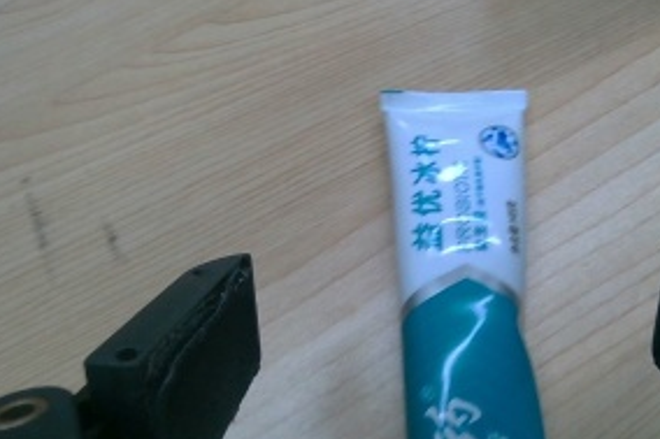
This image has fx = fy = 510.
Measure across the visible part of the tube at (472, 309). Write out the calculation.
Physical size ≈ 2.9 cm
Endpoints: (404, 314), (517, 307)
Size in pixels = √((517 - 404)² + (314 - 307)²) = 113 px
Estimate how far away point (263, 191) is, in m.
0.16
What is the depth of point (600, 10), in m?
0.18
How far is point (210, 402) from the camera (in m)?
0.08
